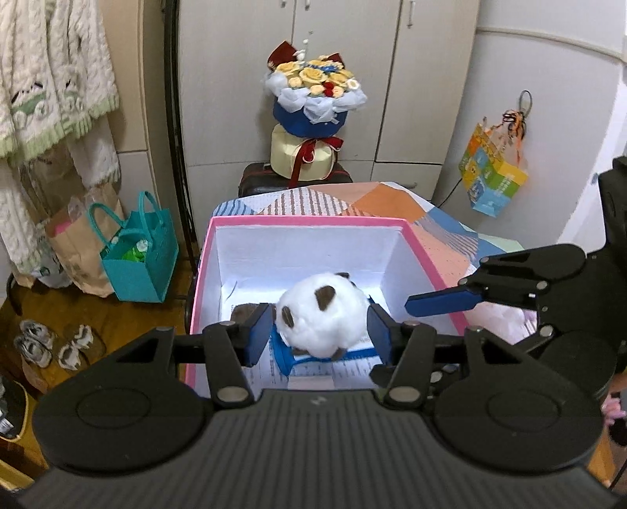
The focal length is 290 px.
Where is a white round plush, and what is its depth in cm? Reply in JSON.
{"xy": [318, 333], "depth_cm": 22.6}
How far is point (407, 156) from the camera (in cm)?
110.5
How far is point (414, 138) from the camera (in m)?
1.058
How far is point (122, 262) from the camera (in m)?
0.716
